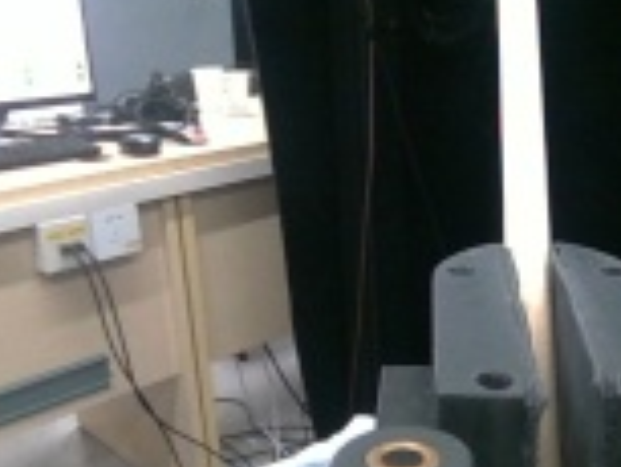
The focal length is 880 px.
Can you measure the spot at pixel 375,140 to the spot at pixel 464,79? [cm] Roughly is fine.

Looks like 17 cm.

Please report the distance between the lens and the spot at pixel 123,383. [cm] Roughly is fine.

165 cm.

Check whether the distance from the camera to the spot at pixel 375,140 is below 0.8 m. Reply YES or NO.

NO.

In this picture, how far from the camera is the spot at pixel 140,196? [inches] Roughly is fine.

I'd say 62 in.

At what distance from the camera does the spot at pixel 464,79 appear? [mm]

1410 mm or so.

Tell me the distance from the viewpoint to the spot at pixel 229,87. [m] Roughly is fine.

Somewhere near 2.07 m.

